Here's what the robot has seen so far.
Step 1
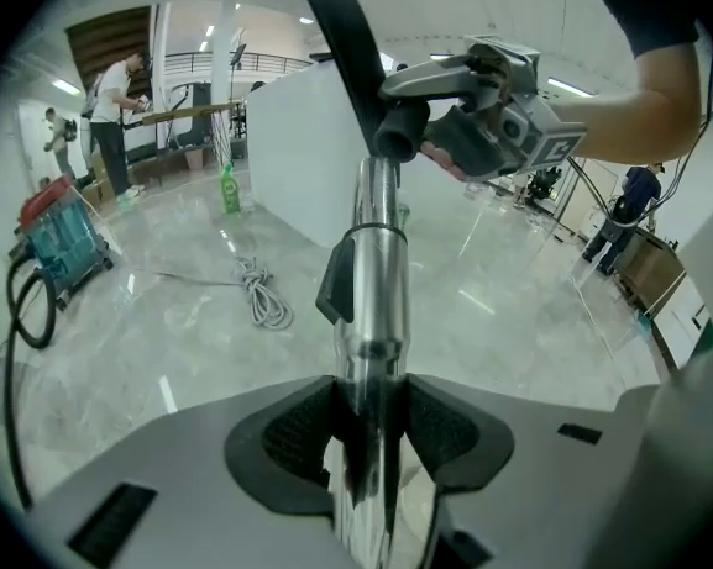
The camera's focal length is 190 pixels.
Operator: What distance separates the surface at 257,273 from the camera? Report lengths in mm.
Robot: approximately 463 millimeters
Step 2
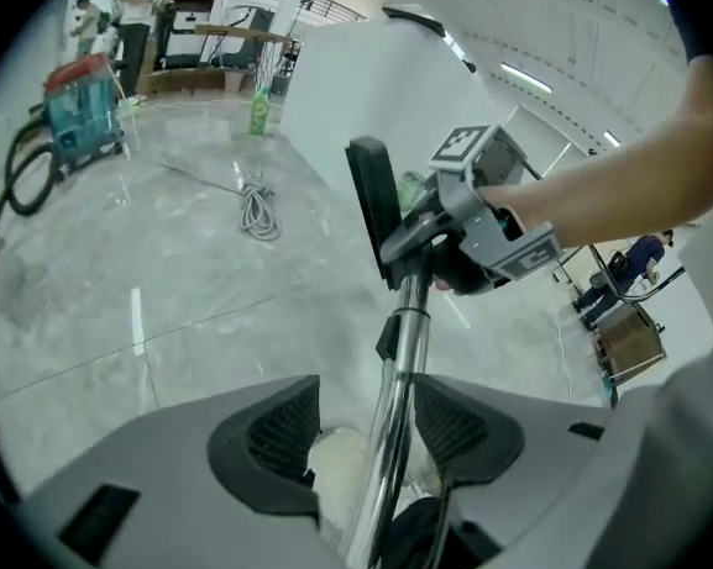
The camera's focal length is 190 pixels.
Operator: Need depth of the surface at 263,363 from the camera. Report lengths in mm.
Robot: approximately 253 millimeters
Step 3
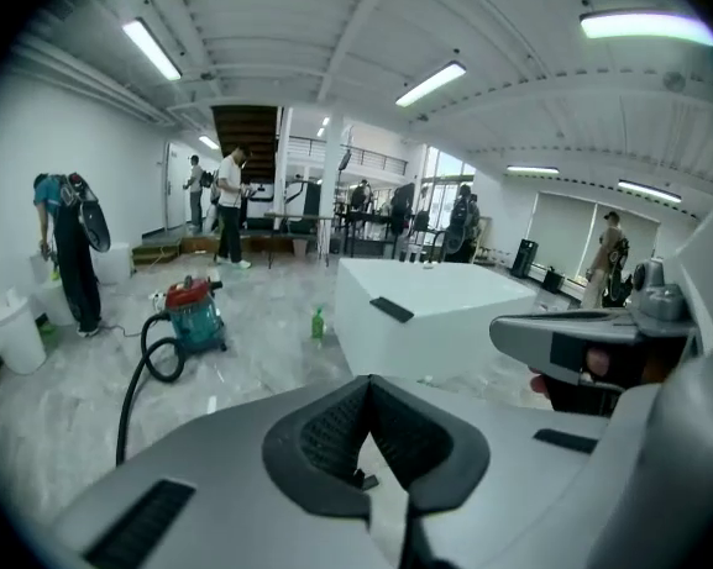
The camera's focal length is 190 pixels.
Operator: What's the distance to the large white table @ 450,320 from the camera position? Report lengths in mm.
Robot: approximately 806 millimeters
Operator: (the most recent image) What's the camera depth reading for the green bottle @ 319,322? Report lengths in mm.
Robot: approximately 1331 millimeters
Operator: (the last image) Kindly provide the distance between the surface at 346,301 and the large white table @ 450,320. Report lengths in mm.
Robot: approximately 609 millimeters
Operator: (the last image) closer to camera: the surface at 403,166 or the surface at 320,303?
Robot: the surface at 320,303
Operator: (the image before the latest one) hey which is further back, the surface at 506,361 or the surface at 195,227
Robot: the surface at 506,361
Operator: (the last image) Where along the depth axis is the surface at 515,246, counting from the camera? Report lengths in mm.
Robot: approximately 3927 millimeters
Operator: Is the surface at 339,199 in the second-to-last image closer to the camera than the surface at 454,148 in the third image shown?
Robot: yes
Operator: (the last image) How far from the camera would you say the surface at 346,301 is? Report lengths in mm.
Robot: approximately 1150 millimeters
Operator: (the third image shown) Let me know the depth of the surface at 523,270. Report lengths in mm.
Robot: approximately 3715 millimeters
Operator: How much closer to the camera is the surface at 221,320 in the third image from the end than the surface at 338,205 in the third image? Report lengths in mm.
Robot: 3889 millimeters
